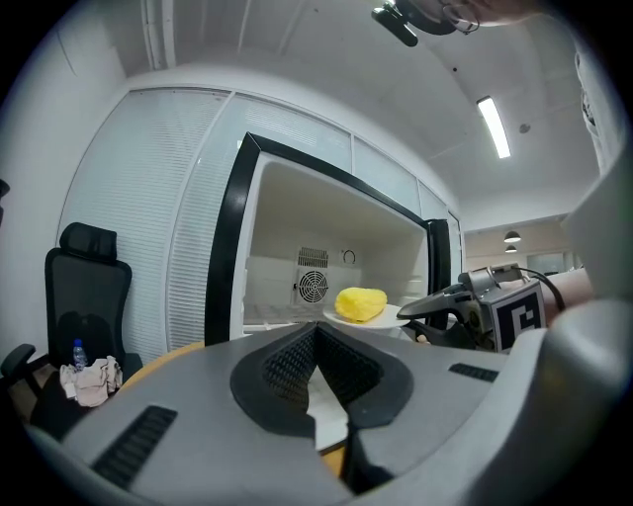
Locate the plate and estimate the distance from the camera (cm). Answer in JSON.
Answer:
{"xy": [377, 319], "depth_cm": 19.8}

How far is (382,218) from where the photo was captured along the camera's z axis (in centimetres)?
25.5

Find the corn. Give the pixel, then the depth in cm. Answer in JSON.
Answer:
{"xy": [361, 303], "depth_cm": 20.2}

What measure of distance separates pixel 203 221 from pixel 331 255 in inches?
27.10

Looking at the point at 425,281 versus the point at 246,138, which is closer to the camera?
the point at 246,138

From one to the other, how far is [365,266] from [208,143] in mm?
1094

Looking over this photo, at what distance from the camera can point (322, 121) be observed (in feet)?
3.512

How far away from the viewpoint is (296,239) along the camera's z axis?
0.363 metres

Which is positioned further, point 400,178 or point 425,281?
point 400,178

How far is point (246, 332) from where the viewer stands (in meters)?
0.160

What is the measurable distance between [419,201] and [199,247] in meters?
2.215

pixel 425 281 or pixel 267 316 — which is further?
pixel 425 281

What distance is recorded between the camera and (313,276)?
0.373m

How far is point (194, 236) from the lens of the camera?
0.629 metres

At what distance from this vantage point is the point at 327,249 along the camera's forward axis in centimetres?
40.7

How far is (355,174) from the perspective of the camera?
1141 mm

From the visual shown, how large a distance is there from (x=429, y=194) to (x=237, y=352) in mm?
2610

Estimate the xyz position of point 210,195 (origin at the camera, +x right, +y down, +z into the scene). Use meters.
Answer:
(-0.569, -0.300, 0.674)

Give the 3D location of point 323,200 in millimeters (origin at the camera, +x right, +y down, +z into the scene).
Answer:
(11, -73, 207)
